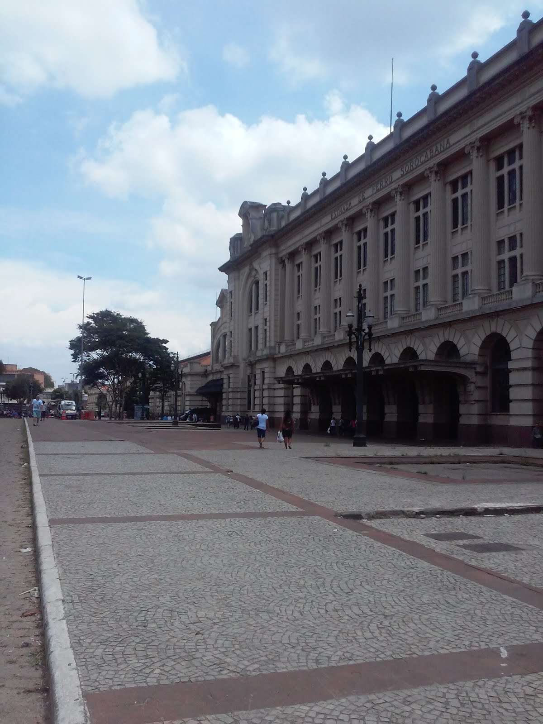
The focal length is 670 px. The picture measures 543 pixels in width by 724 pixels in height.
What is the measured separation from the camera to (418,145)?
4034 cm

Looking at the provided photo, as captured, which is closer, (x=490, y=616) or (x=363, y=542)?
(x=490, y=616)

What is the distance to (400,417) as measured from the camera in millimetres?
42062

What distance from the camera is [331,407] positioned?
54.4m

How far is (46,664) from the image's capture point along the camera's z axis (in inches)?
181

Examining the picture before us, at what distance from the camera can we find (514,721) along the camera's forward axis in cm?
376

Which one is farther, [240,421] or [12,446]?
[240,421]

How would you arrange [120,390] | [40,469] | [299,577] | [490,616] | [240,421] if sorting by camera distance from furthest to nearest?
[120,390], [240,421], [40,469], [299,577], [490,616]

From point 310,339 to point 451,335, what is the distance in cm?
2076

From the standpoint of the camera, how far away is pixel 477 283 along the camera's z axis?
34781 mm

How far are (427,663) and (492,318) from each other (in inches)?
1188

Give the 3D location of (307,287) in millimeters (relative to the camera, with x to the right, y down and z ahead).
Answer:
(3074, -6481, 57719)

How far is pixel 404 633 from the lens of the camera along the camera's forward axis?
5141mm

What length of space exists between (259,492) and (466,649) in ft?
27.4

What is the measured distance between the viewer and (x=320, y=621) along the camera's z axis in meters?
5.39

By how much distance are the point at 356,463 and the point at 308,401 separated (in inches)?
1430

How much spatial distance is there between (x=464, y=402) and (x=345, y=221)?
2064 centimetres

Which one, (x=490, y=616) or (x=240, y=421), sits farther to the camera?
(x=240, y=421)

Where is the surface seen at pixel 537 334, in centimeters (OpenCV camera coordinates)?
(1197, -123, 2997)

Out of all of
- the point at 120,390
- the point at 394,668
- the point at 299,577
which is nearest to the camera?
the point at 394,668

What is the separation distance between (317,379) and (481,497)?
3426 centimetres

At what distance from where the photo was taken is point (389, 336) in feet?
139

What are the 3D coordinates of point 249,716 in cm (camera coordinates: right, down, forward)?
(-13, 201, 377)
